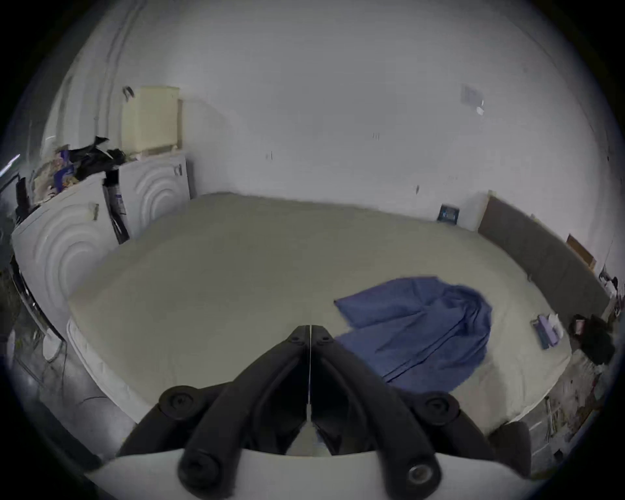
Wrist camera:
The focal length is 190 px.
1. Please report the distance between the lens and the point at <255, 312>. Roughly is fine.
15 inches or so.
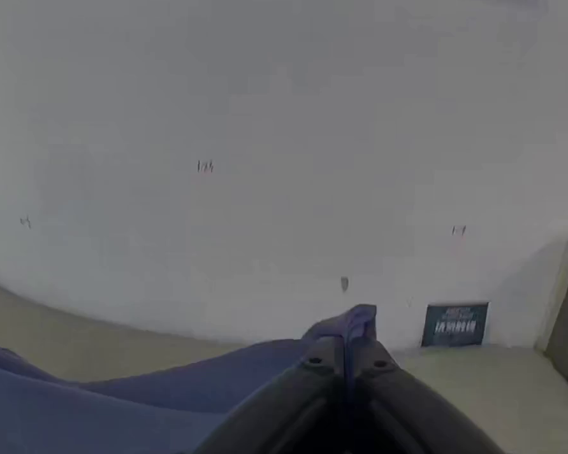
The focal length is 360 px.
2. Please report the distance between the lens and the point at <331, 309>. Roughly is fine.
36 inches or so.
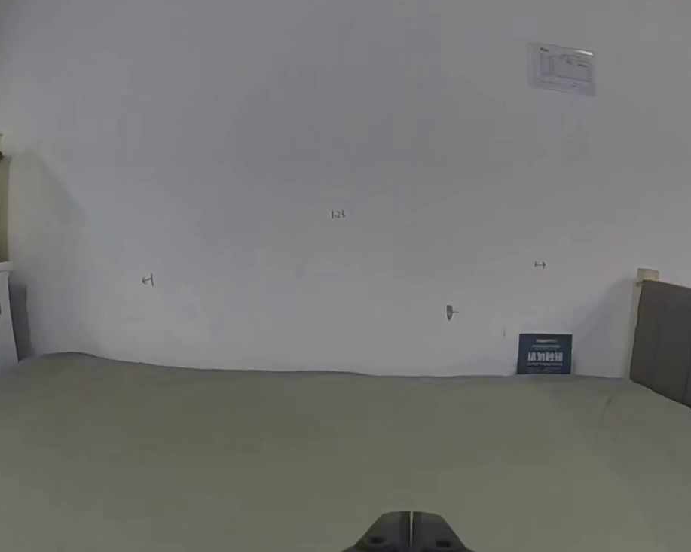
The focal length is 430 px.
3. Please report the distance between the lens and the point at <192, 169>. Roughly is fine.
52 inches or so.
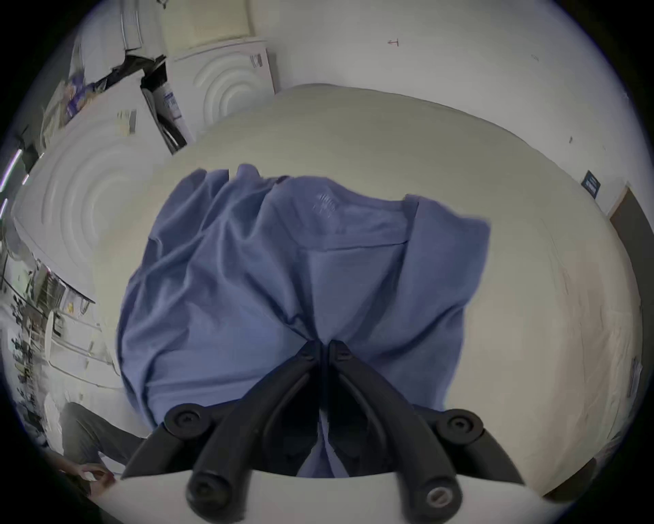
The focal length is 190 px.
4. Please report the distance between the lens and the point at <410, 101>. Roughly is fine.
20 inches or so.
